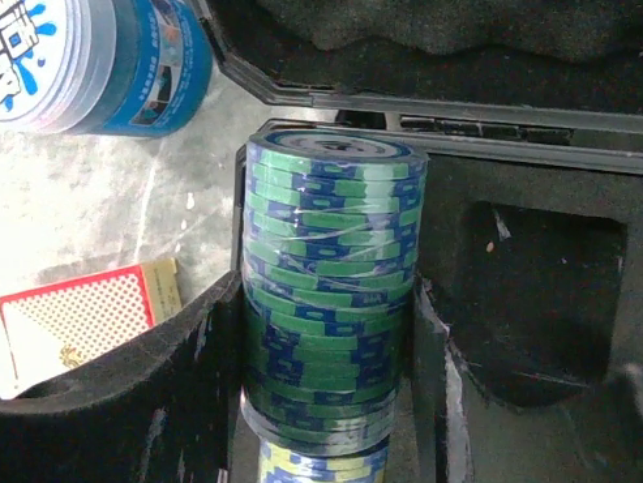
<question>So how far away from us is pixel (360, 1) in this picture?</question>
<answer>0.145 metres from the camera.</answer>
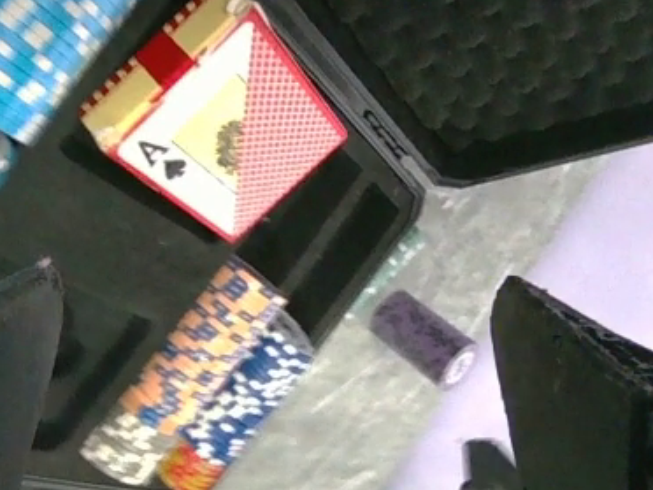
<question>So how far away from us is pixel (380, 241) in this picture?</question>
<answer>0.404 metres from the camera.</answer>
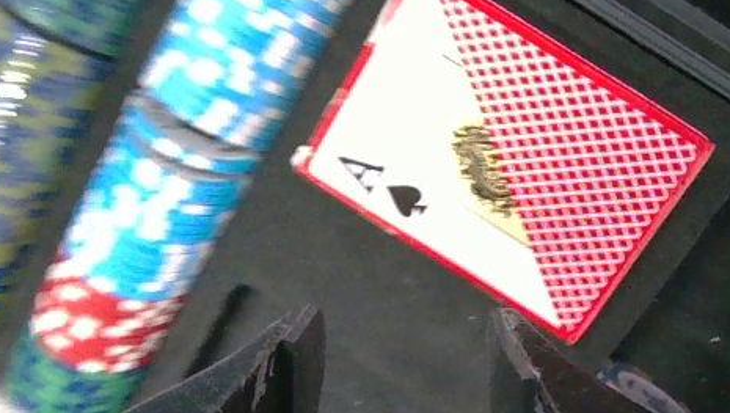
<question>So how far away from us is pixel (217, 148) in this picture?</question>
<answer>0.193 metres from the camera.</answer>
